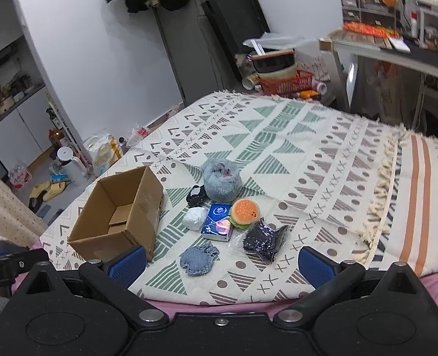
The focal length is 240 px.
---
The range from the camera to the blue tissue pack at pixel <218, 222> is 16.4 inches.
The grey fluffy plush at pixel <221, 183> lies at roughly 17.2 inches from the camera.
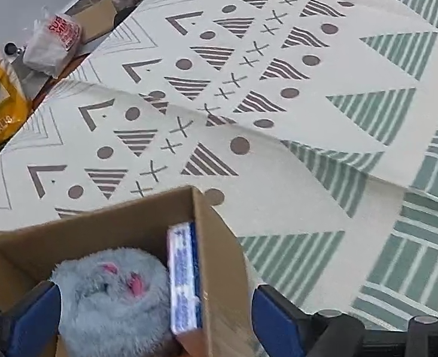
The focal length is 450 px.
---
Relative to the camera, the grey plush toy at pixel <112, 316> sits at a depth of 9.1 inches.
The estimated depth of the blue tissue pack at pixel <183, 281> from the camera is 9.0 inches.
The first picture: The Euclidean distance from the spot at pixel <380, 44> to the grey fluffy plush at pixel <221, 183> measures 23.3 inches.
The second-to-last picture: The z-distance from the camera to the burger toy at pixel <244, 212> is 15.9 inches.
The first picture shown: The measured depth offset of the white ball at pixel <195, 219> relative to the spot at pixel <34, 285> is 14.5 inches.
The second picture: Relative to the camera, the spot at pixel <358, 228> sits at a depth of 11.4 inches.
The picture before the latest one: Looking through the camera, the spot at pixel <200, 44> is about 55.2 inches away.
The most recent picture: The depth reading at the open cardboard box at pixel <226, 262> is 9.4 inches.
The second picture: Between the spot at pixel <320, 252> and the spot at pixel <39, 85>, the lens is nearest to the spot at pixel <320, 252>.
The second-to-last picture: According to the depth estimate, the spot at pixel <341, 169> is 18.3 inches from the camera.
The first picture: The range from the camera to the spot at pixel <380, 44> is 18.4 inches.
